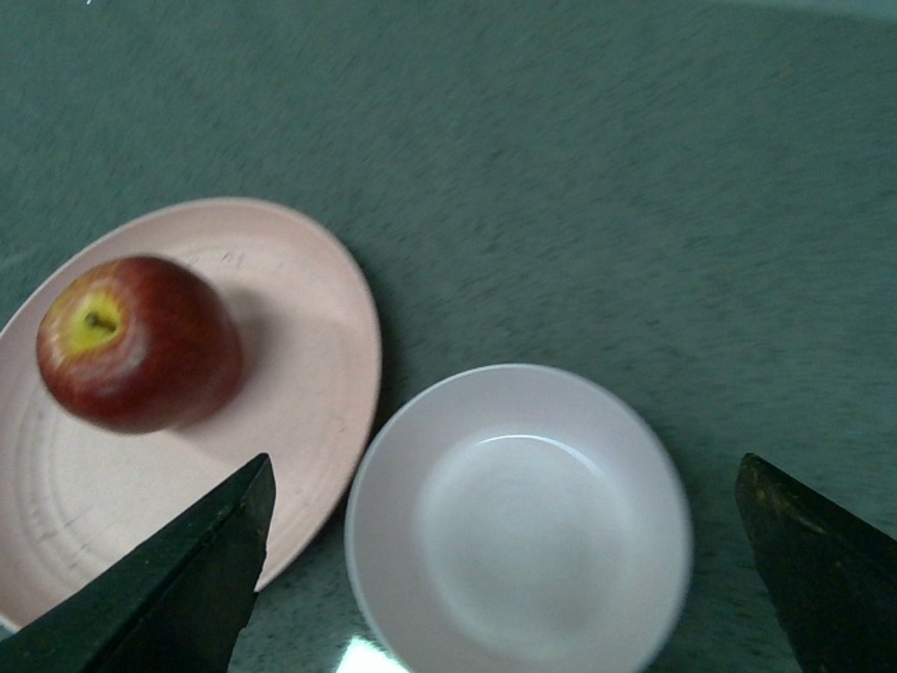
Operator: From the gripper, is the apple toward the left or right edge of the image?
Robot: Left.
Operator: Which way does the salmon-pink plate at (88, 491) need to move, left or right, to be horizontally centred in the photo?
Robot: Right.
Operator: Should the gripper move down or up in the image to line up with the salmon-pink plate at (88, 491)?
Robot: Down.
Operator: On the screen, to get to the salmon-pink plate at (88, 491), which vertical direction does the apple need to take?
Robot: Down.
